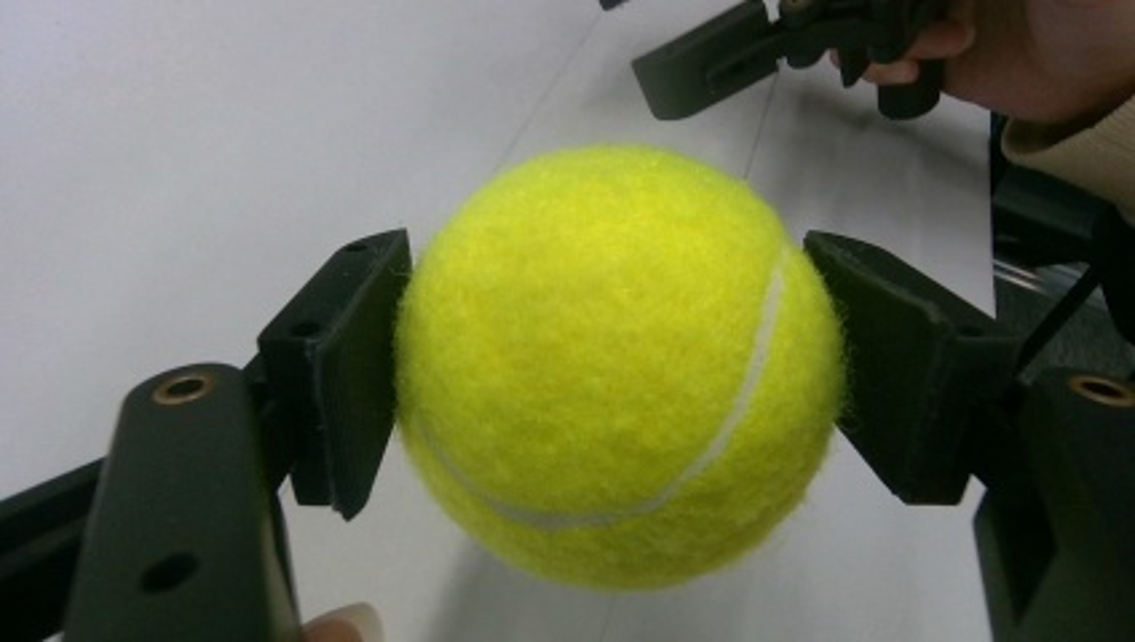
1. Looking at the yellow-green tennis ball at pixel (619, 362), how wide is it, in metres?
0.067 metres
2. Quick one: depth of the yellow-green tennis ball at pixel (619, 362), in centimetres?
7.5 centimetres
